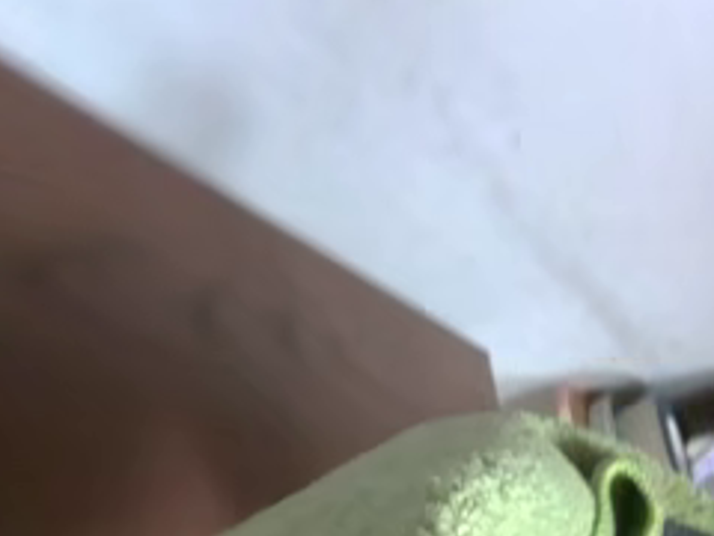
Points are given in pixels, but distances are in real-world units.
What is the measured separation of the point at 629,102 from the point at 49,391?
0.454m

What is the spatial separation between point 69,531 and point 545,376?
958 mm

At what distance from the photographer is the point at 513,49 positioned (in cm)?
60.3

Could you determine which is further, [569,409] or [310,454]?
[569,409]

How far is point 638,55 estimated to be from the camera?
0.635 meters

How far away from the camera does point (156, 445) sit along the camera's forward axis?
19.13 inches

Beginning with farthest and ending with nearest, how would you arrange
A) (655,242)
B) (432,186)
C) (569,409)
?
(569,409)
(655,242)
(432,186)

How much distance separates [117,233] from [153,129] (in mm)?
104

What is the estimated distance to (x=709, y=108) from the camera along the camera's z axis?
2.351 ft

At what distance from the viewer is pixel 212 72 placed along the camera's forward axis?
0.566 metres

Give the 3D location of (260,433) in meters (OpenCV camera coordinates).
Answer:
(-0.057, 0.100, 0.582)

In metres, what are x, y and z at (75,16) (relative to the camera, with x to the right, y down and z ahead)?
(-0.139, -0.125, 0.502)

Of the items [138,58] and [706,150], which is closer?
[138,58]

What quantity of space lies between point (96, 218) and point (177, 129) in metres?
0.117

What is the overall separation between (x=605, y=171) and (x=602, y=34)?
7.63 inches

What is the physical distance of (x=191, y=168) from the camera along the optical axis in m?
0.614

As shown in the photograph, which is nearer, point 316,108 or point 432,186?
point 316,108

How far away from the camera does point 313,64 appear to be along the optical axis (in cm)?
57.6

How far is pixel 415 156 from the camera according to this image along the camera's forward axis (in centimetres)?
69.5

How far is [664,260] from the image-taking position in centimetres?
98.9

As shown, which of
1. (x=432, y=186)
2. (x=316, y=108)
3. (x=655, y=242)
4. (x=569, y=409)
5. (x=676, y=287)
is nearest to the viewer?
(x=316, y=108)

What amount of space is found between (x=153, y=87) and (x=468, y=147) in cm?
24.0

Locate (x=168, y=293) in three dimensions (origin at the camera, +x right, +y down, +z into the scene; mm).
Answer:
(-102, 15, 541)
